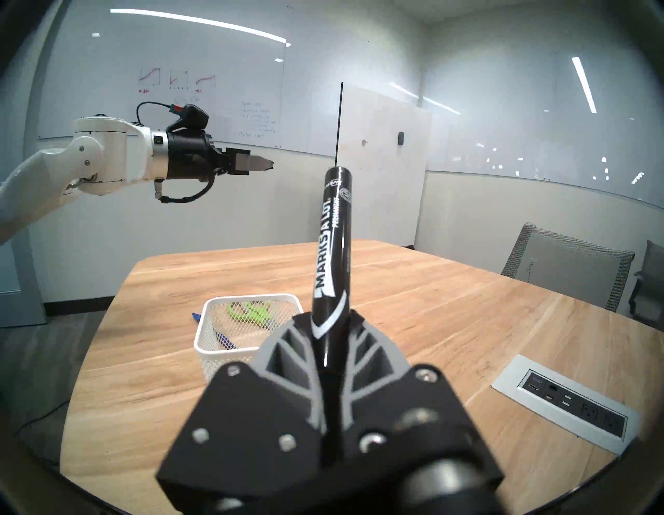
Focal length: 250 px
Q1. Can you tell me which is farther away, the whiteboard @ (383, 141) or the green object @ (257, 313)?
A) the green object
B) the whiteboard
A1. B

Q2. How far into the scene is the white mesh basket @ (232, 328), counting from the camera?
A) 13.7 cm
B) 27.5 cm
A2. B

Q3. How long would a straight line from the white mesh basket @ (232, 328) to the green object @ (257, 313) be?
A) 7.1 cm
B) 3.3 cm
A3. B

